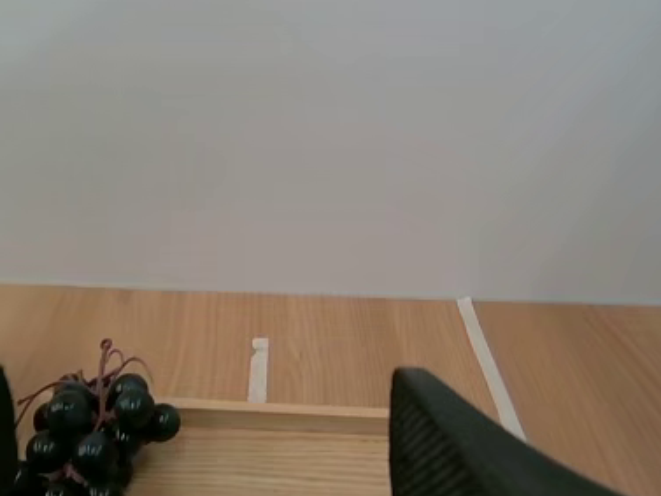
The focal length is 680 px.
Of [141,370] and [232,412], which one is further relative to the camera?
[141,370]

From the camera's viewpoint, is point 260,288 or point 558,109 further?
point 260,288

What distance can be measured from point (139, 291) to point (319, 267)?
0.485ft

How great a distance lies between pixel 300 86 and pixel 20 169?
218 mm

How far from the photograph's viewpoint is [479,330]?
1.757 feet

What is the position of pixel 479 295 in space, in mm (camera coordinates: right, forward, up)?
(121, 569, -38)

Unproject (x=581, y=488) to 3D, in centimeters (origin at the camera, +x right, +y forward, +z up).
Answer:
(2.7, 7.8, -2.6)

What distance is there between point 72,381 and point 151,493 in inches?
2.97

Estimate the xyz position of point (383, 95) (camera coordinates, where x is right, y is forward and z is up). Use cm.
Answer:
(3.6, 47.6, 10.7)

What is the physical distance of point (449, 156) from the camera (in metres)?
0.503

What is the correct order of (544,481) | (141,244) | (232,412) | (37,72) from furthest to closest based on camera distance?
(141,244)
(37,72)
(232,412)
(544,481)

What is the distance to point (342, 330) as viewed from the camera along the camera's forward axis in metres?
0.522

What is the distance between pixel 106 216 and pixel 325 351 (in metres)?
0.196

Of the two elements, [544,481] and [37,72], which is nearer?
[544,481]

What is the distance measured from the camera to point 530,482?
78mm

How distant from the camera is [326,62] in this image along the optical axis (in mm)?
460

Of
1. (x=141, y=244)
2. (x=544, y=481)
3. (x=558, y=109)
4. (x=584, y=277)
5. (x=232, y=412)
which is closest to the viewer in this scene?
(x=544, y=481)

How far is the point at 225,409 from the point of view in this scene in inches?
16.12

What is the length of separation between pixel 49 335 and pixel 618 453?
39.1 cm

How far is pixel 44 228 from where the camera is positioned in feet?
1.689

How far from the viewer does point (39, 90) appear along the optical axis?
0.458 metres

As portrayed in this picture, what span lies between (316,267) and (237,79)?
0.540ft

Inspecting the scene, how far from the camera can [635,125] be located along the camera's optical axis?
19.63 inches
